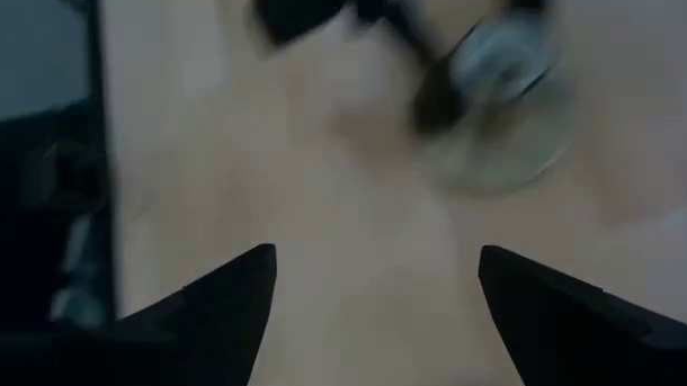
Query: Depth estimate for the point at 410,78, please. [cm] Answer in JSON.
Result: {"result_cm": 25.9}
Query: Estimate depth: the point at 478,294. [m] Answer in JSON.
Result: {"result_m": 0.221}
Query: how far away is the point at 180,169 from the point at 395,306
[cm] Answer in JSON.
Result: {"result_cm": 19.6}
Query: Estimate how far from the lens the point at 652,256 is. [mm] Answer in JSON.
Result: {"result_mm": 203}
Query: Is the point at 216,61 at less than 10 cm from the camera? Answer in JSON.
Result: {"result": false}
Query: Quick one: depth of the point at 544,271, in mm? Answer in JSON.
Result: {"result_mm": 83}
